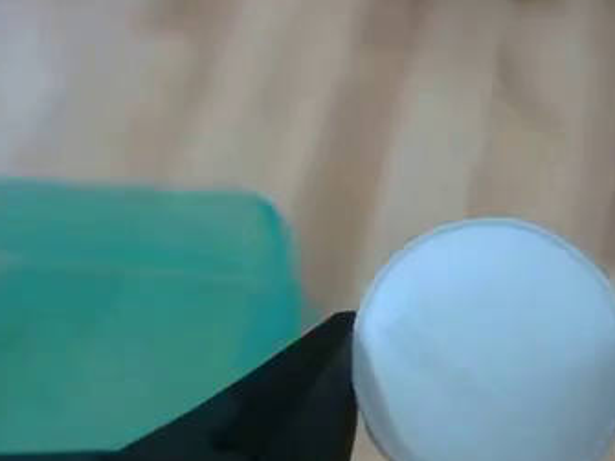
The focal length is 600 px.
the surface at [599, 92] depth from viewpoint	28.6 centimeters
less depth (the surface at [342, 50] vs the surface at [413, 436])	The surface at [413, 436]
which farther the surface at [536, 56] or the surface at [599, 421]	The surface at [536, 56]
